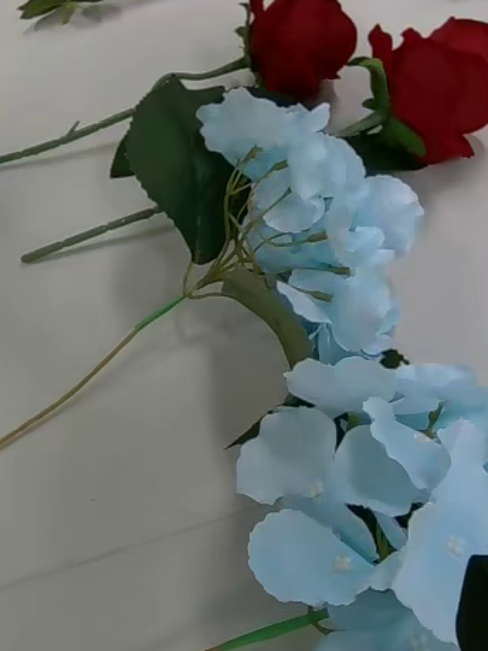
I'd like to know which is nearer the camera: pixel (100, 57) or pixel (385, 352). -> Pixel (385, 352)
How much distance lies between pixel (478, 404) and pixel (353, 342), point to point? -> 60 millimetres
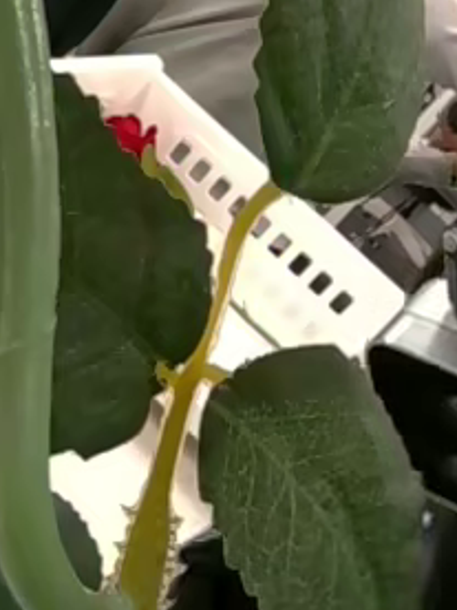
I'd like to know which is nearer the camera: pixel (98, 65) or pixel (270, 230). -> Pixel (98, 65)
How much distance lies between pixel (221, 142) and pixel (270, 230), point to point? -> 92 millimetres
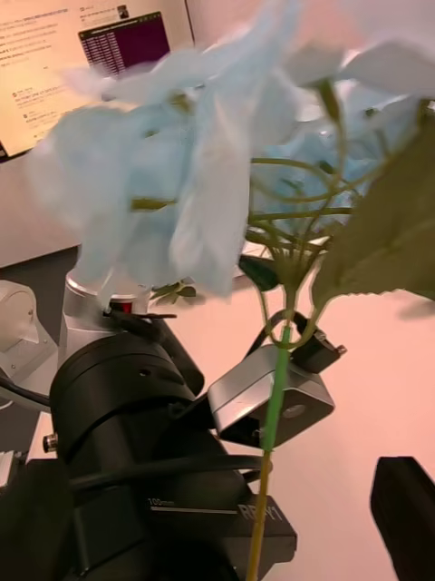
I'd like to know which is nearer the camera: pixel (22, 162) or pixel (99, 36). -> Pixel (99, 36)
How much distance lies between pixel (87, 33) and pixel (27, 81), point to point? -> 360 millimetres
